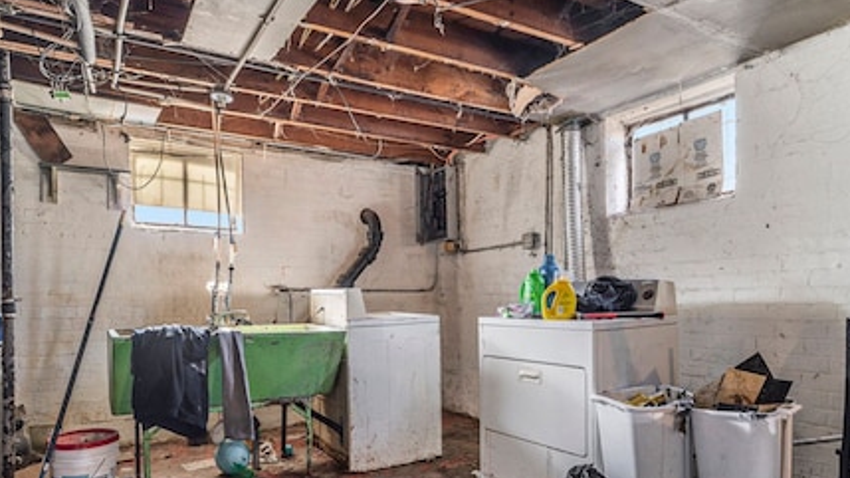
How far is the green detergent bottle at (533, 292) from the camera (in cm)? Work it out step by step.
Edges: (539, 267), (529, 315)
Physical size ≈ 26.6 cm
Size in the image = √((539 − 529)² + (315 − 267)²) = 49 px
Focal length ≈ 510 px
Distance from the camera = focal length × physical size / size in the image = 510 × 26.6 / 49 = 276.9 cm
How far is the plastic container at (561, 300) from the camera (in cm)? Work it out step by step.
Edges: (559, 276), (559, 320)
Physical size ≈ 21.5 cm
Size in the image = 320 − 276 = 44 px
Distance from the camera = focal length × physical size / size in the image = 510 × 21.5 / 44 = 249.2 cm
